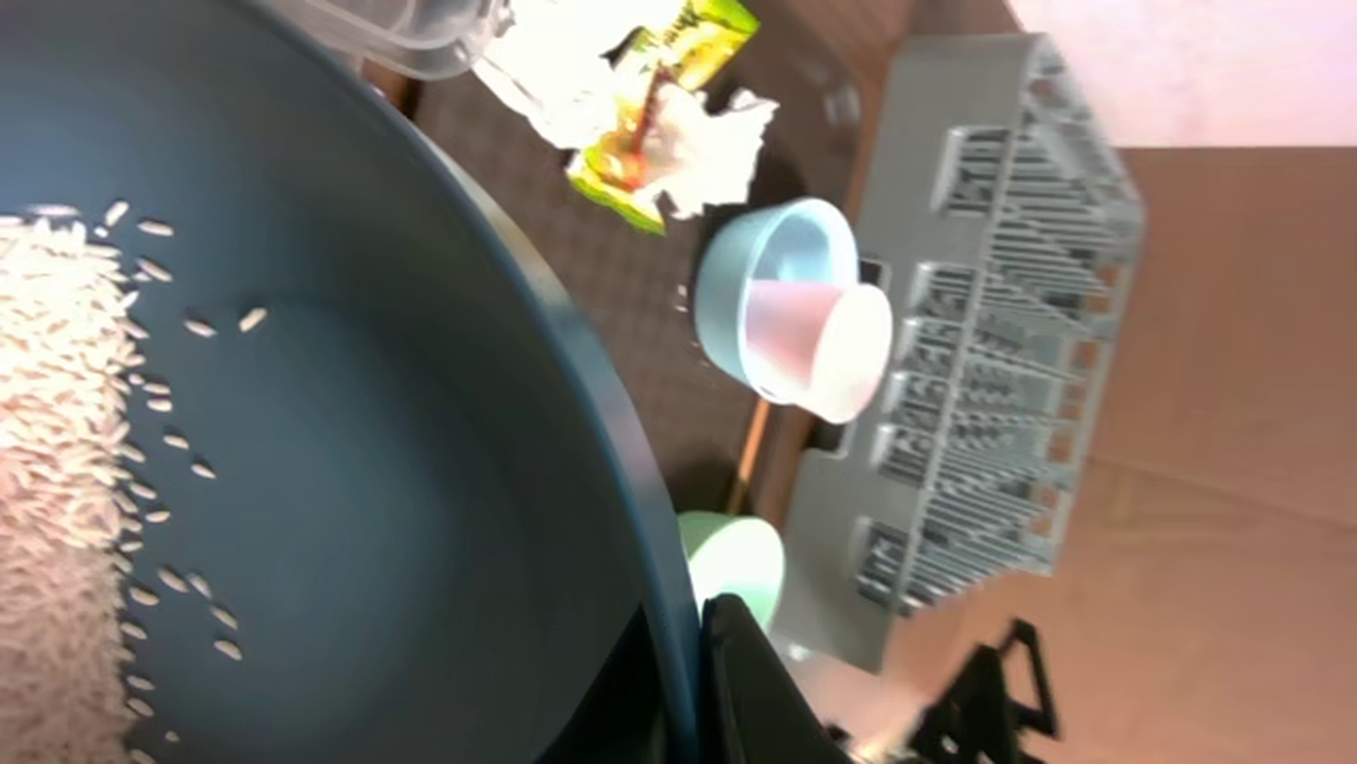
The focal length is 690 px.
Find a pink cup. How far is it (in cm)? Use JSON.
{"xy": [817, 325], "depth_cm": 35.5}
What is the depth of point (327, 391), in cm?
12.9
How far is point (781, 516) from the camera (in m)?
0.54
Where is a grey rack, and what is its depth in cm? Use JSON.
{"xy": [925, 491], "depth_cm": 48.2}
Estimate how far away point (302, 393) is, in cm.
13.0
